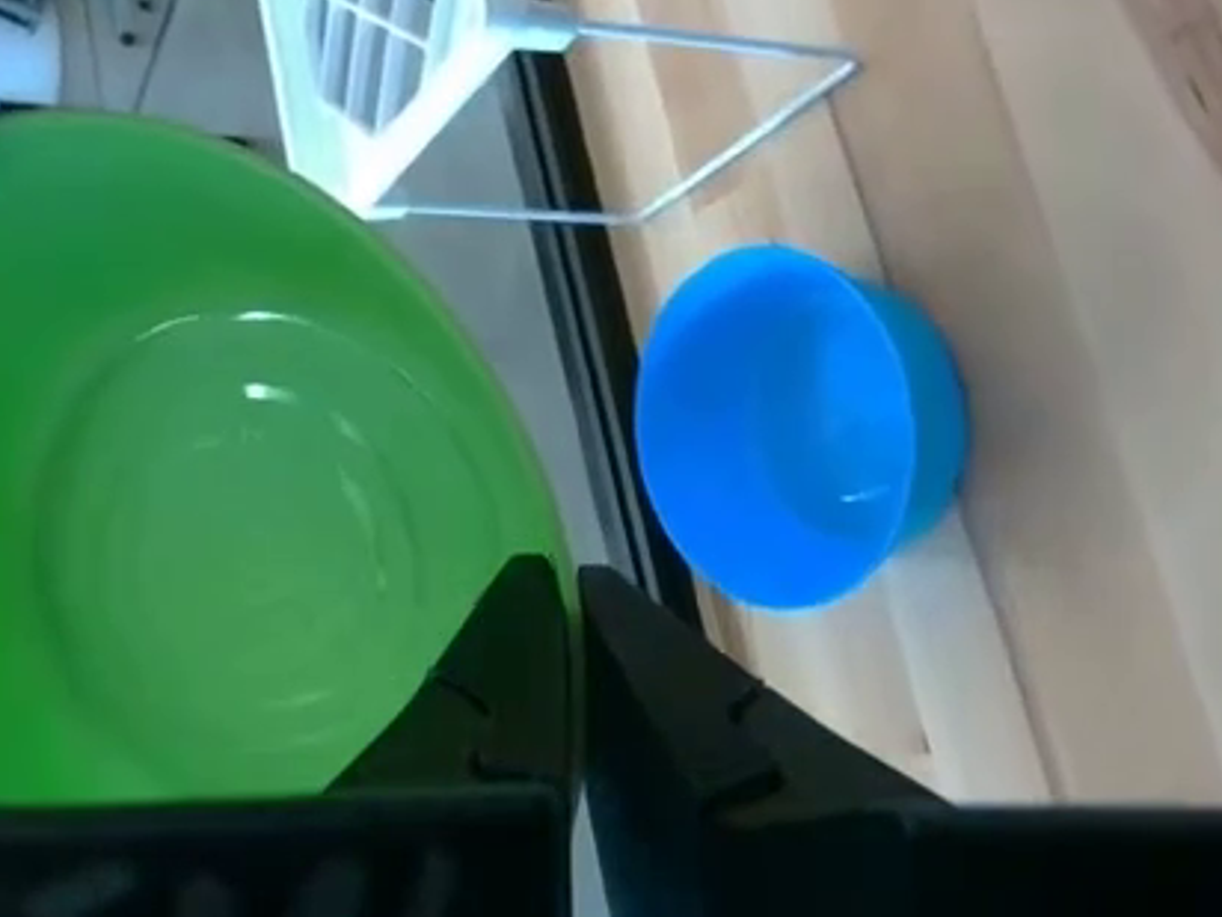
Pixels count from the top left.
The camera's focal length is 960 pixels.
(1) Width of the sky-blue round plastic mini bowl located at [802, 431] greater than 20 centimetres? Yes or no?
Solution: no
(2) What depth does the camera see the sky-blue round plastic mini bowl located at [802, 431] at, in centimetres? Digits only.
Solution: 35.4
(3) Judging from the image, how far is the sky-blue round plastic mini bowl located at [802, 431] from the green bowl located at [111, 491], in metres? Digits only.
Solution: 0.272
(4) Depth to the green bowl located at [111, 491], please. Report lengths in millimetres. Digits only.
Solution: 143
